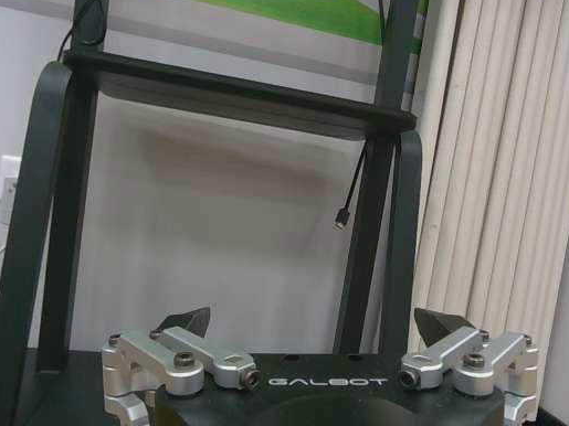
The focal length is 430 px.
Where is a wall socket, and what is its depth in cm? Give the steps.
Pixel: (8, 174)
Endpoints: (2, 223), (11, 156)
Apparent size = sqrt((11 - 2)^2 + (223 - 156)^2) = 68 px
True size: about 12.3 cm
Distance = focal length * true size / apparent size = 430 * 12.3 / 68 = 77.8 cm
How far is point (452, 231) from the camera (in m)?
0.837
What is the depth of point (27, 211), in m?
0.550
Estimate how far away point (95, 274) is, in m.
0.841
